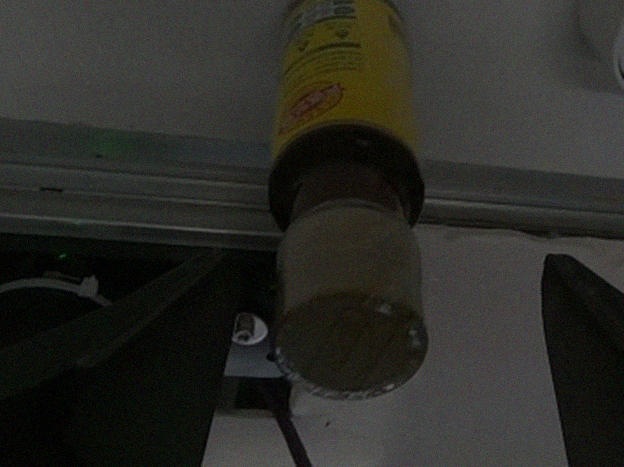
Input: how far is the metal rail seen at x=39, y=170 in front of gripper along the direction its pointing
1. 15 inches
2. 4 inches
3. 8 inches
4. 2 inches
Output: 2. 4 inches
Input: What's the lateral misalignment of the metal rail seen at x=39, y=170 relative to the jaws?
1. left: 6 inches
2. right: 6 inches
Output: 1. left: 6 inches
